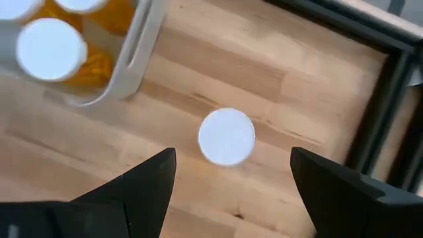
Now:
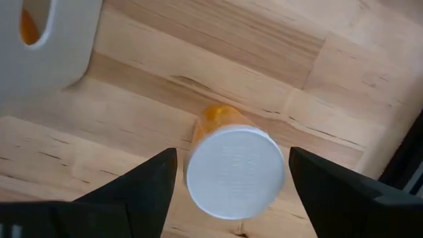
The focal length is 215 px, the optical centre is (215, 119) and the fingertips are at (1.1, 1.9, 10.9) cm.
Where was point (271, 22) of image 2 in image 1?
[250, 61]
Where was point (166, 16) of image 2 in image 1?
[188, 58]
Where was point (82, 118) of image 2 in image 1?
[131, 120]
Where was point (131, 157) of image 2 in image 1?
[160, 147]
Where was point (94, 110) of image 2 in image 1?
[140, 115]
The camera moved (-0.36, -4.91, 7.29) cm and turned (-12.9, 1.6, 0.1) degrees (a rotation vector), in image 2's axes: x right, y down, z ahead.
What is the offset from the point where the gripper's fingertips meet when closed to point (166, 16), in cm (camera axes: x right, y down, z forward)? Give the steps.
Same point in image 1: (188, 58)
Lens distortion: small
Corrected for the turn = (188, 58) rotated by (12.9, -1.6, -0.1) degrees = (179, 1)
Shift in y = 1 - 16 = -15 px
Pixels from centre = 1 - 119 = -118 px
Depth = (focal length * move down - pixels from centre * move ahead) / shift = (215 * (-4.91) - (-118) * 7.29) / (-15) = (-1055.65 - (-860.22)) / (-15) = -195.43 / (-15) = 13.0 cm
Right of the camera = (x - centre x) * depth / focal length = (166 - 215) * 13.0 / 215 = -3.0 cm
Down from the camera = (y - centre y) * depth / focal length = (16 - 119) * 13.0 / 215 = -6.2 cm
From the fingertips = (right, down, depth) - fingertips = (-3.0, -6.2, 13.0) - (1.1, 1.9, 10.9) = (-4.1, -8.1, 2.1) cm
Between the fingers? no
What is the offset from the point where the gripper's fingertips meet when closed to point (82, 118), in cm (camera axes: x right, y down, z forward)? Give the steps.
Same point in image 1: (131, 120)
Lens distortion: small
Corrected for the turn = (131, 120) rotated by (12.9, -1.6, -0.1) degrees = (122, 71)
Shift in y = 71 - 118 = -47 px
Pixels from centre = 71 - 119 = -48 px
Depth = (focal length * move down - pixels from centre * move ahead) / shift = (215 * (-4.91) - (-48) * 7.29) / (-47) = (-1055.65 - (-349.92)) / (-47) = -705.73 / (-47) = 15.0 cm
Right of the camera: about -9.4 cm
Down from the camera: about 0.0 cm
From the fingertips = (right, down, depth) - fingertips = (-9.4, 0.0, 15.0) - (1.1, 1.9, 10.9) = (-10.5, -1.9, 4.1) cm
Between the fingers? no
